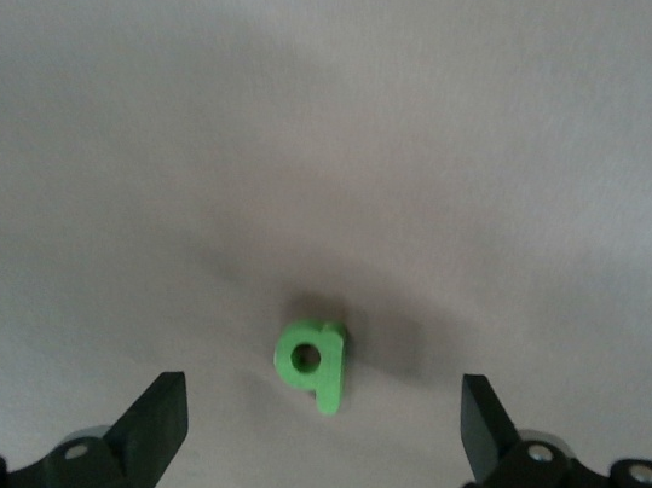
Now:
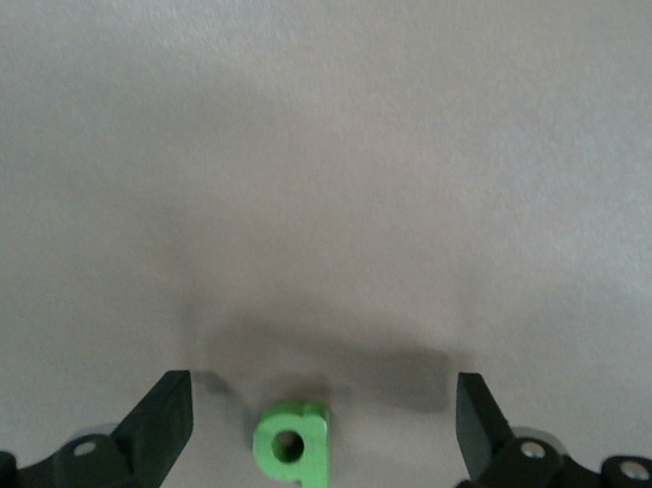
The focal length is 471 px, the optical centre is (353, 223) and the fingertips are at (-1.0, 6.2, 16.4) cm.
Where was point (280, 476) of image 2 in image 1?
[296, 385]
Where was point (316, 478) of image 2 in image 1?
[329, 391]
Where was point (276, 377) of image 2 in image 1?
[299, 295]
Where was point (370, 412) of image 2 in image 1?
[385, 342]
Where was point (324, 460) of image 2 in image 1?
[338, 375]
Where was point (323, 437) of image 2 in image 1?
[339, 354]
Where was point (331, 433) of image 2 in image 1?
[346, 351]
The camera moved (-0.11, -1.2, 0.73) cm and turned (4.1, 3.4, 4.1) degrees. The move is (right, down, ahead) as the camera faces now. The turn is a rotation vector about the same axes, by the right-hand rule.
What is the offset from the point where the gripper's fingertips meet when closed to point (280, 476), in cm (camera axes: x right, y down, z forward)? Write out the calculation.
Same point in image 1: (296, 385)
Lens distortion: small
Corrected for the turn = (296, 385) rotated by (-4.1, -3.4, -4.1) degrees = (279, 430)
Disparity in y = 430 - 476 = -46 px
Pixels from centre = 430 - 223 = 207 px
Depth = (focal length × move down - pixels from centre × move ahead) / disparity = (471 × (-1.2) - 207 × 0.73) / (-46) = (-565.2 - 151.11) / (-46) = -716.31 / (-46) = 15.6 cm
Right of the camera = (x - centre x) × depth / focal length = (280 - 353) × 15.6 / 471 = -2.4 cm
Down from the camera = (y - centre y) × depth / focal length = (476 - 223) × 15.6 / 471 = 8.4 cm
Offset = (right, down, depth) - fingertips = (-2.4, 8.4, 15.6) - (-1.0, 6.2, 16.4) = (-1.4, 2.2, -0.8) cm
Between the fingers? no
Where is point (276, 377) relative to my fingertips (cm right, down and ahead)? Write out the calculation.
Same point in image 1: (299, 295)
Lens distortion: small
Corrected for the turn = (299, 295) rotated by (-4.1, -3.4, -4.1) degrees = (276, 335)
Disparity in y = 335 - 377 = -42 px
Pixels from centre = 335 - 223 = 112 px
Depth = (focal length × move down - pixels from centre × move ahead) / disparity = (471 × (-1.2) - 112 × 0.73) / (-42) = (-565.2 - 81.76) / (-42) = -646.96 / (-42) = 15.4 cm
Right of the camera = (x - centre x) × depth / focal length = (276 - 353) × 15.4 / 471 = -2.5 cm
Down from the camera = (y - centre y) × depth / focal length = (377 - 223) × 15.4 / 471 = 5.0 cm
Offset = (right, down, depth) - fingertips = (-2.5, 5.0, 15.4) - (-1.0, 6.2, 16.4) = (-1.5, -1.2, -1.0) cm
Between the fingers? maybe
